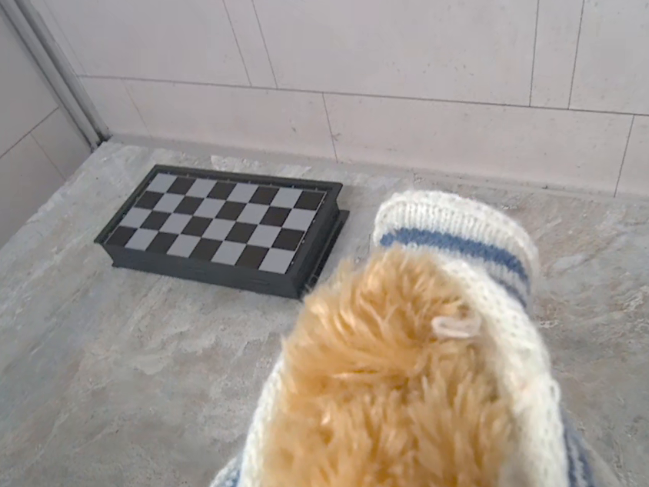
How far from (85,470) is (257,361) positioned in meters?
0.17

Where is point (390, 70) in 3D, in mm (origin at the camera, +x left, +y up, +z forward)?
(-72, 165, 577)

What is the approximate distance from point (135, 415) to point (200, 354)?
75 mm

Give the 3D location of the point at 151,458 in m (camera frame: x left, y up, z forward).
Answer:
(0.146, -0.174, 0.439)

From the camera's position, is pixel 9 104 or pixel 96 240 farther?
pixel 9 104

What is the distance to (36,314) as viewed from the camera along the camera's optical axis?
0.60 meters

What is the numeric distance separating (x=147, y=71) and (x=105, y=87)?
9.4 cm

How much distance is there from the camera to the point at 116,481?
0.43 meters

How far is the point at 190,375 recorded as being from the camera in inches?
19.31

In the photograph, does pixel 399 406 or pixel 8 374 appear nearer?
pixel 399 406

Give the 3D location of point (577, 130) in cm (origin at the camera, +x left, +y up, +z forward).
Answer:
(-25.7, 10.3, 51.9)

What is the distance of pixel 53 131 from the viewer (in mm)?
817

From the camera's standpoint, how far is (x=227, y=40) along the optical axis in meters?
0.65

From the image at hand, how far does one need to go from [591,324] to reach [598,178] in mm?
185

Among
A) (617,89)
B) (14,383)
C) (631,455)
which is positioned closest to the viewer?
(631,455)

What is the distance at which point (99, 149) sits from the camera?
807 millimetres

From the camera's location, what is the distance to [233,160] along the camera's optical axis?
0.71 meters

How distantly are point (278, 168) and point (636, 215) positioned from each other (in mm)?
412

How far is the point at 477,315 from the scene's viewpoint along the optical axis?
3.91 inches

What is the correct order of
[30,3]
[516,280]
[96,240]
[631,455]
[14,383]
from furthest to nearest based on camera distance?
[30,3] > [96,240] > [14,383] > [631,455] > [516,280]

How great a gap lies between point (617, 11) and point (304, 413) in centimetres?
47.9

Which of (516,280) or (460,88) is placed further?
(460,88)

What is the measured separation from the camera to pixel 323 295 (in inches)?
4.24
